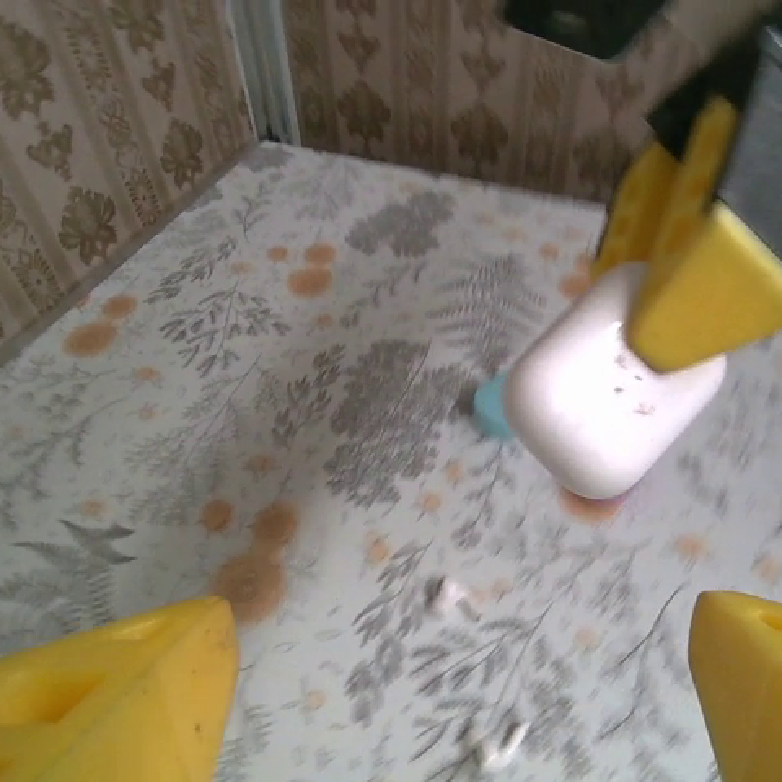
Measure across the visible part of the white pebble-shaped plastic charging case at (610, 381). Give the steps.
Actual size ≈ 4.1 cm
Endpoints: (554, 325), (671, 442)
Size in pixels = √((671 - 554)² + (442 - 325)²) = 165 px
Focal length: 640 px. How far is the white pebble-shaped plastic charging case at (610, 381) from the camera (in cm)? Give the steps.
Depth = focal length × actual size / size in pixels = 640 × 4.1 / 165 = 15.9 cm
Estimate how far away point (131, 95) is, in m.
0.581
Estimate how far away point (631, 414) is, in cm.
15.5
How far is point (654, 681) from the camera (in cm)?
33.9
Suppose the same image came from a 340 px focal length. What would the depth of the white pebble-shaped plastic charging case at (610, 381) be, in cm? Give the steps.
Depth = focal length × actual size / size in pixels = 340 × 4.1 / 165 = 8.4 cm
